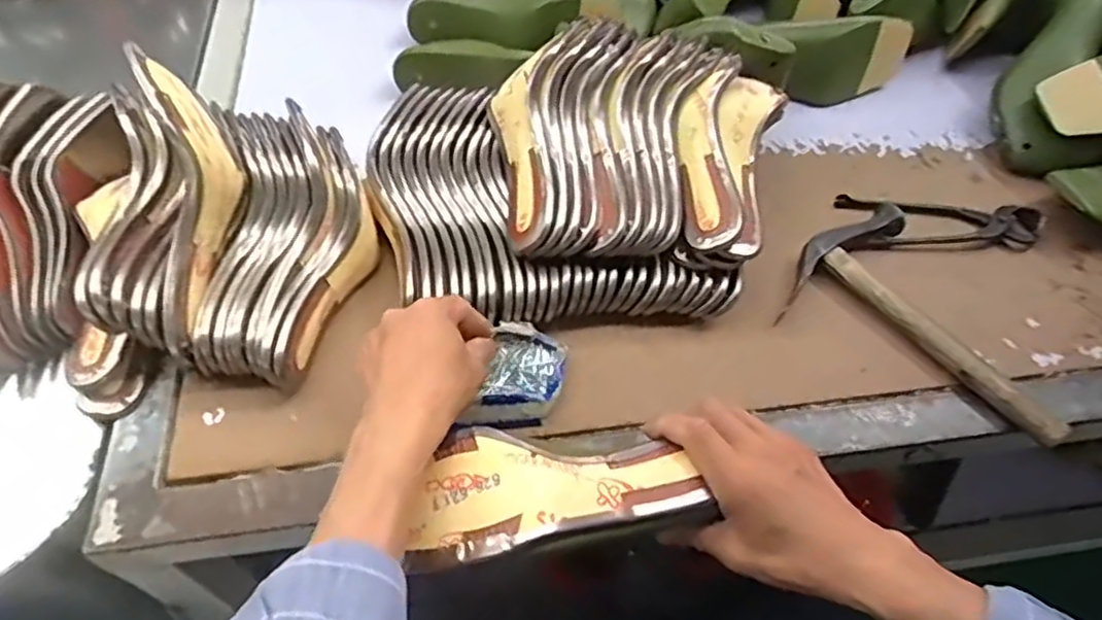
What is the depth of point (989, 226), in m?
0.596
